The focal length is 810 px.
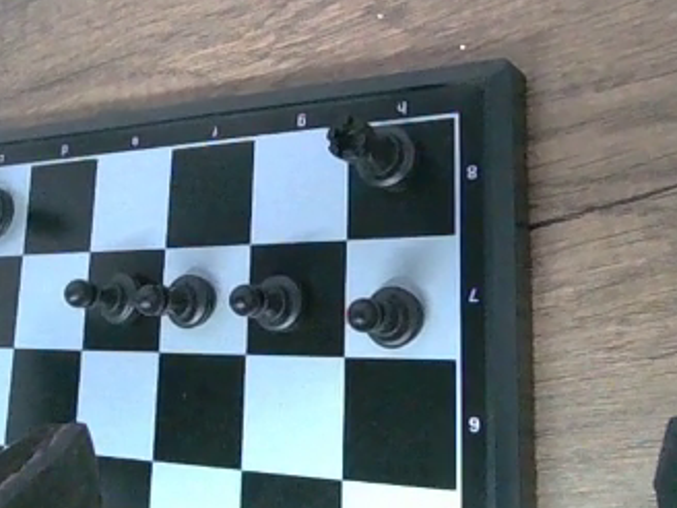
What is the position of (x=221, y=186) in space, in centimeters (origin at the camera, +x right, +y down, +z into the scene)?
(-3.5, -2.1, 24.5)

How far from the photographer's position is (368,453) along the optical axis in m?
0.214

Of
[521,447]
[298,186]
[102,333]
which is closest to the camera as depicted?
[521,447]

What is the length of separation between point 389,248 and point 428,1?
0.079 m

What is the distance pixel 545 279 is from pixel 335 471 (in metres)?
0.075

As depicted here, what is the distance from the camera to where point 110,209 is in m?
0.266

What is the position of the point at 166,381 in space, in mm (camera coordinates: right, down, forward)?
(-52, 38, 247)

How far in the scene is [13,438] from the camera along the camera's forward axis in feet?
0.901

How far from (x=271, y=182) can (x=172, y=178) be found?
3.7 centimetres

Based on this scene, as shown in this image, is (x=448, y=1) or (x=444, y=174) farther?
(x=448, y=1)

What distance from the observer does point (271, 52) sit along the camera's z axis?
26.4 centimetres

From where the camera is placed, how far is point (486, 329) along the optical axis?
0.203 meters

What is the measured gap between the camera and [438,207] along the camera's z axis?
0.212 m

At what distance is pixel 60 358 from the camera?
10.56 inches

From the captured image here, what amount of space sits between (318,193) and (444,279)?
0.046 metres

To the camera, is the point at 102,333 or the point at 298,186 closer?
the point at 298,186

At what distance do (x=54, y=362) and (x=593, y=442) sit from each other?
0.559ft

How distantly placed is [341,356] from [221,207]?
0.060 meters

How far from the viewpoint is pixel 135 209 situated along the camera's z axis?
0.857 ft

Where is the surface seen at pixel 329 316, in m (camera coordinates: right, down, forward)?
(-0.002, 0.017, 0.223)

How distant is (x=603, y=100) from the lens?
210 mm

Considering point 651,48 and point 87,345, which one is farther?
point 87,345

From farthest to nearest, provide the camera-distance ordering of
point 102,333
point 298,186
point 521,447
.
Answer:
1. point 102,333
2. point 298,186
3. point 521,447
